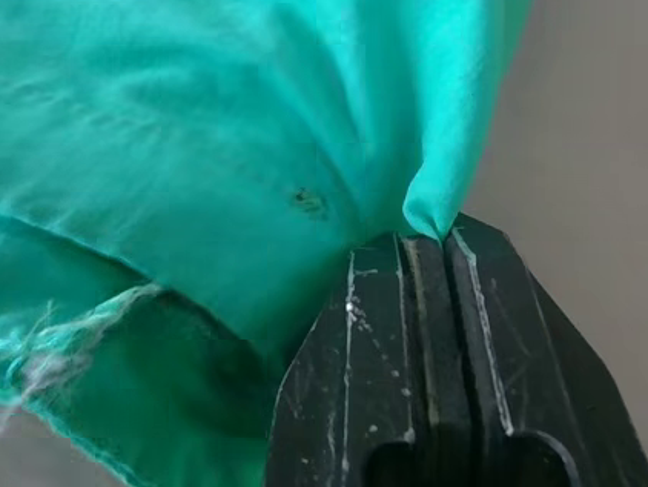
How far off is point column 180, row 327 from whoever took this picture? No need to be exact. I'd say 8 centimeters.
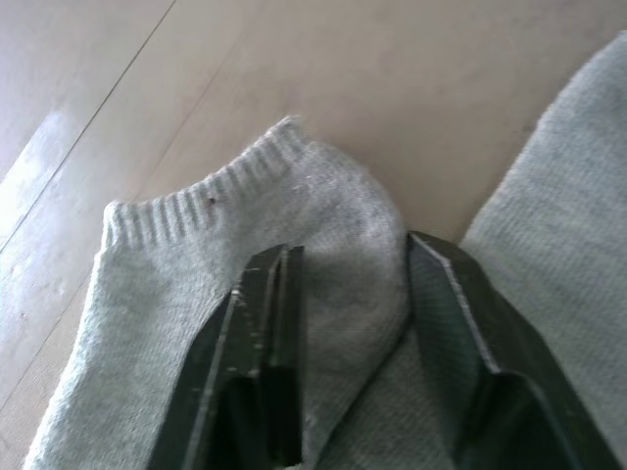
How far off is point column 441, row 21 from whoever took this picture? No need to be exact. I'd say 11 centimeters.
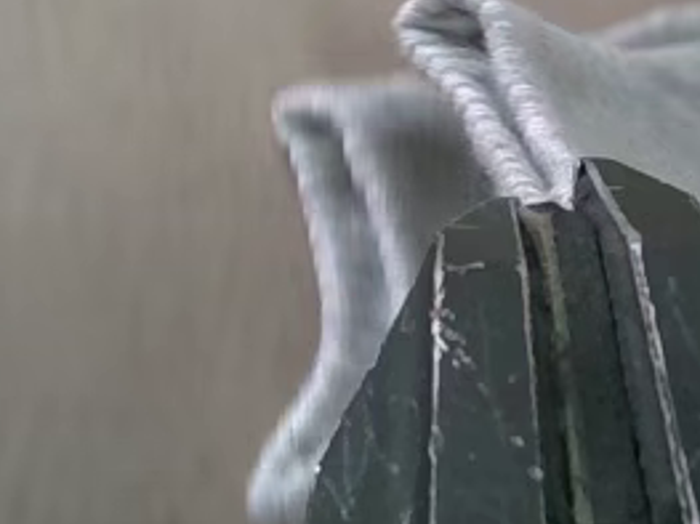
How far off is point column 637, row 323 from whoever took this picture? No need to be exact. I'd say 7 centimeters.
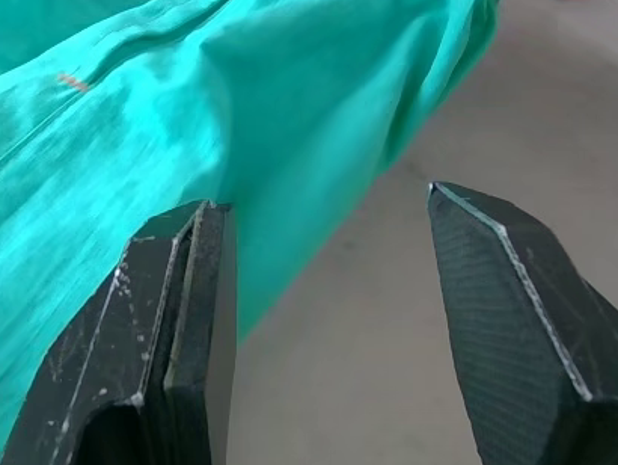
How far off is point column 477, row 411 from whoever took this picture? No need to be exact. I'd say 8 centimeters.
